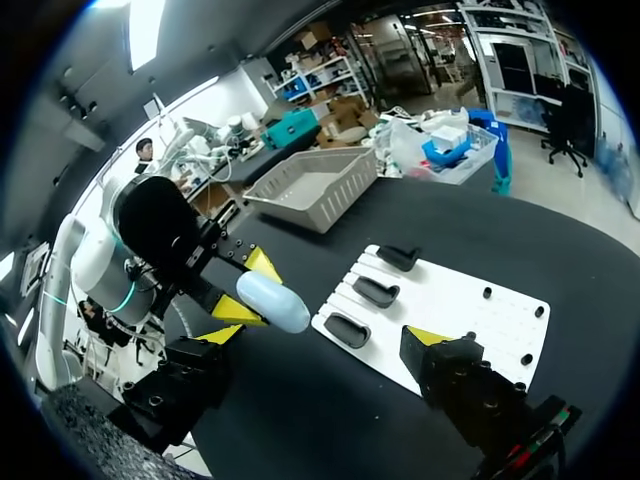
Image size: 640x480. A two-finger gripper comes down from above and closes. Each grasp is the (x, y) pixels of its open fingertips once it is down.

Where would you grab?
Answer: [[339, 351], [362, 318]]

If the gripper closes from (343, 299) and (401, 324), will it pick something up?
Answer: No

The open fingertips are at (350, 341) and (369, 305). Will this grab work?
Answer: No

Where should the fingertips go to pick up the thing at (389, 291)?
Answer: [[367, 312], [387, 282]]

